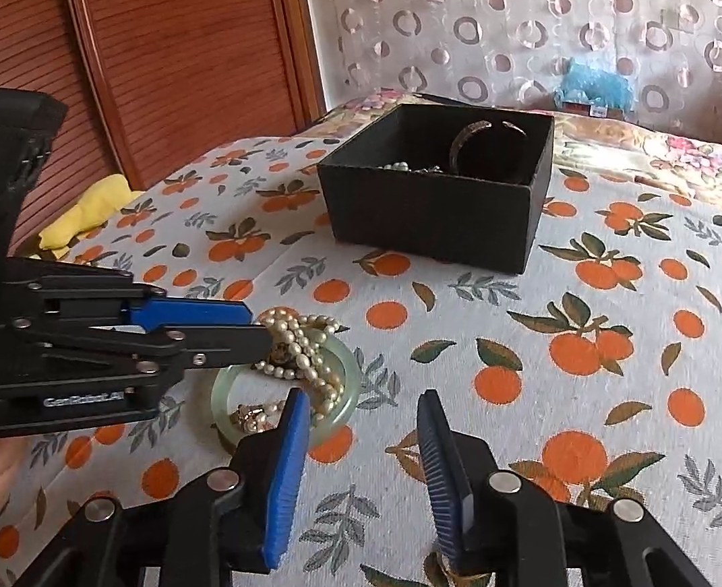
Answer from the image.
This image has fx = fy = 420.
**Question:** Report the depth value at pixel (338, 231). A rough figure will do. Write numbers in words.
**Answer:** Two hundred seventy millimetres.

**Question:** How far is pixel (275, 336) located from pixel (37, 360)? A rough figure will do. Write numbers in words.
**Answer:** One hundred fifteen millimetres.

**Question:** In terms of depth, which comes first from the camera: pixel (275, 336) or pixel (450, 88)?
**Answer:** Pixel (275, 336).

